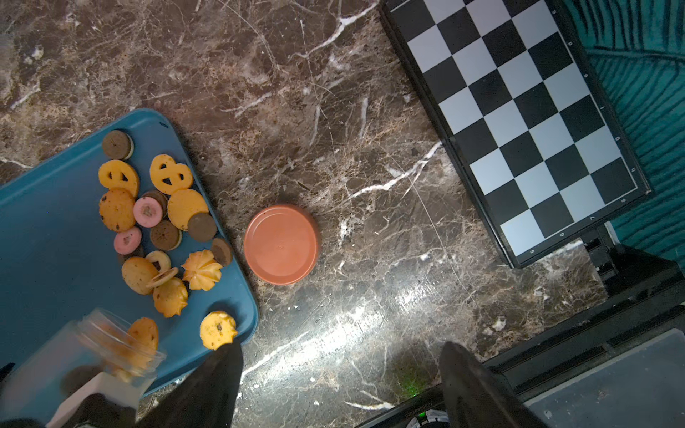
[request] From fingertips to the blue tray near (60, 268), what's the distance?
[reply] 37.4 centimeters
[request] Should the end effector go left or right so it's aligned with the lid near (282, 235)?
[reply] left
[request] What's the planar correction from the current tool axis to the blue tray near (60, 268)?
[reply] left by 32.7 centimeters and down by 8.4 centimeters
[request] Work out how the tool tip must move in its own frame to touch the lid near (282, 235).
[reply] left by 6.3 centimeters, down by 4.0 centimeters and forward by 15.8 centimeters
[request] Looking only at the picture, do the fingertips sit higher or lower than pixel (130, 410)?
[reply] higher
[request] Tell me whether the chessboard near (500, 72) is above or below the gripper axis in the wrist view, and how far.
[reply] up by 10.4 centimeters
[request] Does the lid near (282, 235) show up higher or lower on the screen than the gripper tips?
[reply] higher
